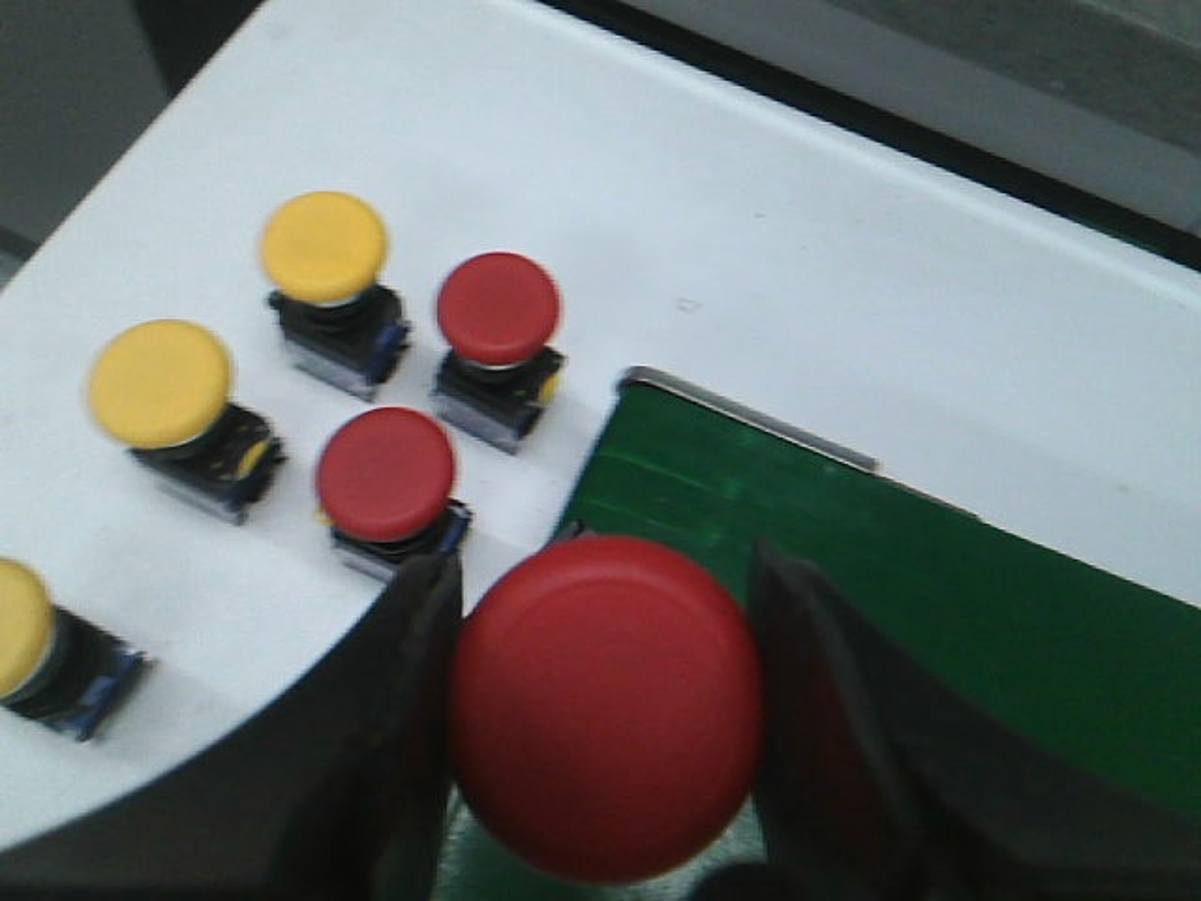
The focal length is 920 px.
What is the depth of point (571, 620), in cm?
10.5
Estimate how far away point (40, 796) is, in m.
0.276
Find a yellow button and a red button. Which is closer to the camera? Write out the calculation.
Yellow button: pixel (323, 248), depth ~ 27.2 cm
Red button: pixel (607, 684), depth ~ 10.2 cm
Depths: 10.2 < 27.2
Closer to the camera: red button
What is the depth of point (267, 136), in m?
0.377
